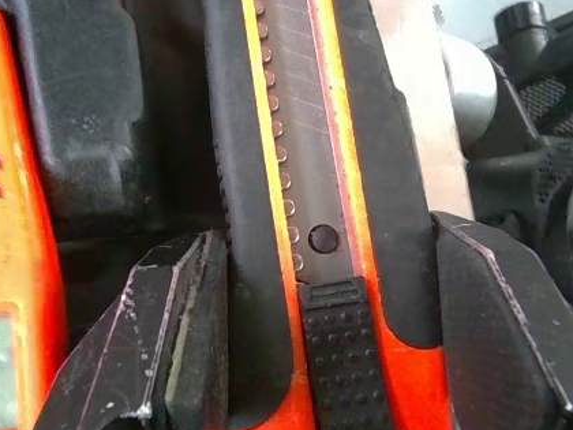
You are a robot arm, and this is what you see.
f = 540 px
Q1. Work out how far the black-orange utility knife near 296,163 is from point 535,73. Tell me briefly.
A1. 435 millimeters

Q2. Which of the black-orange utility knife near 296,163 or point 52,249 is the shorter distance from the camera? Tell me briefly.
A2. The closer one is point 52,249.

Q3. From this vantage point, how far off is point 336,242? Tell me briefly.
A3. Around 101 millimeters.

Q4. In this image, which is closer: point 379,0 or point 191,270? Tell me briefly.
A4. point 191,270

